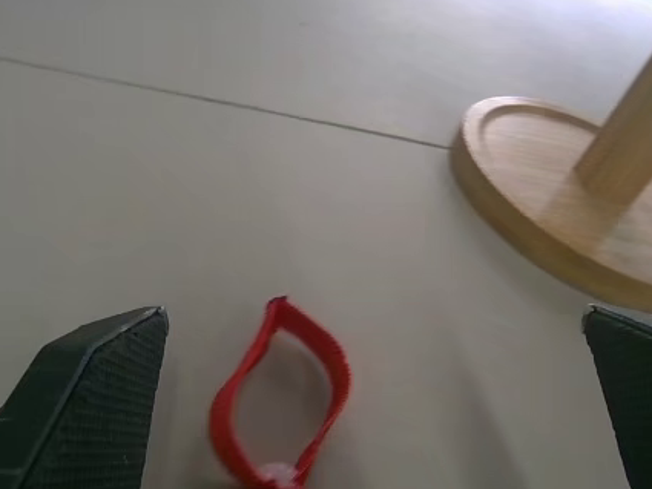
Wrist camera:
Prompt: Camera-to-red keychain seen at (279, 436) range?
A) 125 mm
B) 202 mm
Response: A) 125 mm

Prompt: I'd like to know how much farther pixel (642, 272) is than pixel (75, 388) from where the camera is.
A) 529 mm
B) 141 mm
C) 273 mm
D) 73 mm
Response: B) 141 mm

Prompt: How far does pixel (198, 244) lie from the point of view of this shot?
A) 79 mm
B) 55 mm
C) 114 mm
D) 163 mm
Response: D) 163 mm

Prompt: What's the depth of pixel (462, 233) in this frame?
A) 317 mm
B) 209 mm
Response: B) 209 mm

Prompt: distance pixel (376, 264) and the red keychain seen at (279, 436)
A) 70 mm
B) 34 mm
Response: A) 70 mm

